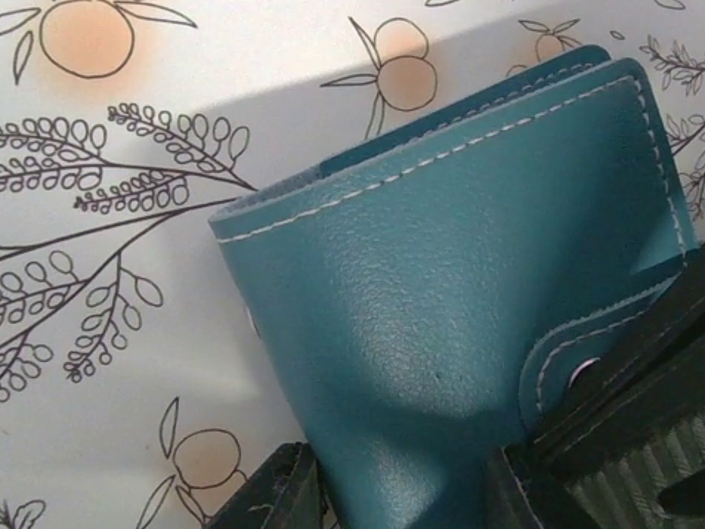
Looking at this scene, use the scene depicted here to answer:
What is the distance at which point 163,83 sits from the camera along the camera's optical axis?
9.0cm

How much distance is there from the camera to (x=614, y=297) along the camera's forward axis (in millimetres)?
98

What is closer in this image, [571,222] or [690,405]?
[690,405]

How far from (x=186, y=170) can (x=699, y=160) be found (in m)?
0.103

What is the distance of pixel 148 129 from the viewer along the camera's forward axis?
0.090m

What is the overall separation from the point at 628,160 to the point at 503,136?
0.024 m

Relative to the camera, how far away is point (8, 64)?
0.274ft

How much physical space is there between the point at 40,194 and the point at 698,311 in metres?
0.088

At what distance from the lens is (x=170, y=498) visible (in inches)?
3.67

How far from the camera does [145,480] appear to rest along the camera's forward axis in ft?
0.301

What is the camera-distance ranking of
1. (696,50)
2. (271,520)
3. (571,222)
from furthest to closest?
(696,50) > (571,222) > (271,520)

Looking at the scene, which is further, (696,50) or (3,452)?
(696,50)

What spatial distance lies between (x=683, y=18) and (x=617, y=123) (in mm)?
48

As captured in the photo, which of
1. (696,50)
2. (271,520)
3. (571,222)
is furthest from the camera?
(696,50)

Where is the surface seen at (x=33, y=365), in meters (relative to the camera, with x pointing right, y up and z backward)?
(-0.041, -0.013, -0.086)

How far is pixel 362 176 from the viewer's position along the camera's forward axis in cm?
8.3

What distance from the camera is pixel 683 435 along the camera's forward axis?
0.246ft

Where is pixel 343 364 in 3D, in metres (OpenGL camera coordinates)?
(-0.001, -0.013, -0.085)

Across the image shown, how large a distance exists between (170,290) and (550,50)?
78 mm

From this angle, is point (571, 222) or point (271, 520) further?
point (571, 222)

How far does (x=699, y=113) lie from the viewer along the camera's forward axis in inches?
5.05

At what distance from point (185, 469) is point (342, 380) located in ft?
0.090

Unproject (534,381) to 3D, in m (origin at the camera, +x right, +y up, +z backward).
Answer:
(0.027, -0.017, -0.094)
